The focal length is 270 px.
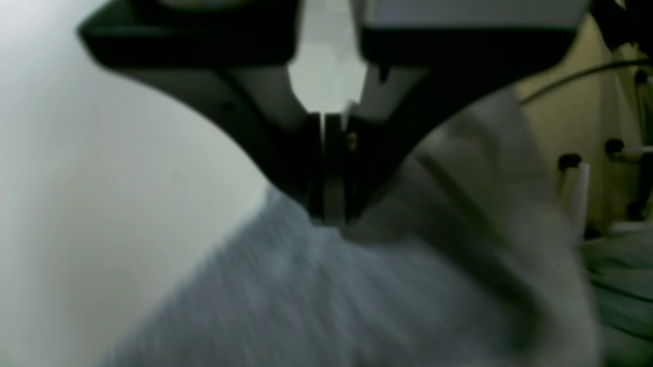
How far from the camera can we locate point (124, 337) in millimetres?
153

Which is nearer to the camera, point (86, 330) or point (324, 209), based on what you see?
point (324, 209)

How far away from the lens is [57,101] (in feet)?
0.411

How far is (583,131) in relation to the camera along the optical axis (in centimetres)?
121.3

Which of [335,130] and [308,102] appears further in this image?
[308,102]

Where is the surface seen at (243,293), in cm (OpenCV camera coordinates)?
(-5.1, 6.6, 16.5)

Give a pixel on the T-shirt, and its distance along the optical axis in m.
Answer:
[331, 300], 0.182 m

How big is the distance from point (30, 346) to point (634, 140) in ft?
6.852

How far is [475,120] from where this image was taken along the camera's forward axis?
18.7 centimetres

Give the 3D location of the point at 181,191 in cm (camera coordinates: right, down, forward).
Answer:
(-7.8, 0.4, 14.6)

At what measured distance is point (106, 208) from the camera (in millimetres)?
139

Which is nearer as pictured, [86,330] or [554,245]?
[86,330]

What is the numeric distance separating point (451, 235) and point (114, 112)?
0.214 m

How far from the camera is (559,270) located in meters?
0.235

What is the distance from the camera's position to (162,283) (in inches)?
6.01

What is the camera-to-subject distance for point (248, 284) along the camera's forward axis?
165 millimetres

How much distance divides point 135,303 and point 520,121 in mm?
267
